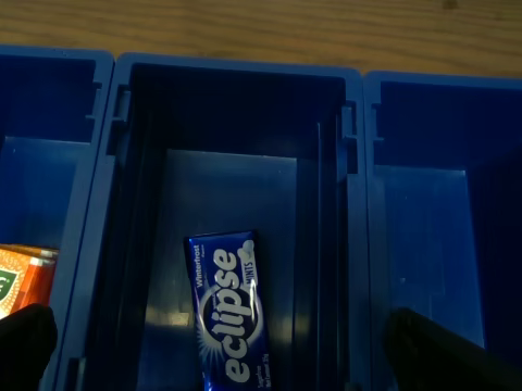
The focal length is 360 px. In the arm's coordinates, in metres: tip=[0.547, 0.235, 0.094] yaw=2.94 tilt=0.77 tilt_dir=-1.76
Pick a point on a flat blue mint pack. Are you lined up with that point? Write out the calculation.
Flat blue mint pack: at (230, 304)
Going straight down, the gripper lands at: (224, 304)
Offset right in the picture ~ 0.002 m
Offset up in the picture ~ 0.000 m
Picture right, in the arm's axes = (cos(yaw), sin(yaw)) = (cos(2.94), sin(2.94)) = (-0.980, 0.200)
Picture up, in the arm's axes = (-sin(yaw), cos(yaw)) = (-0.200, -0.980)
Move = offset right * picture right + offset up * picture up = 0.002 * (-0.980, 0.200) + 0.000 * (-0.200, -0.980) = (-0.002, 0.000) m
Goal = tip + move = (0.547, 0.235) + (-0.002, 0.000) = (0.545, 0.235) m
Distance to move = sqrt((-0.002)**2 + 0.000**2) = 0.002 m
Lined up (within 0.02 m)? 0.002 < 0.02, so yes
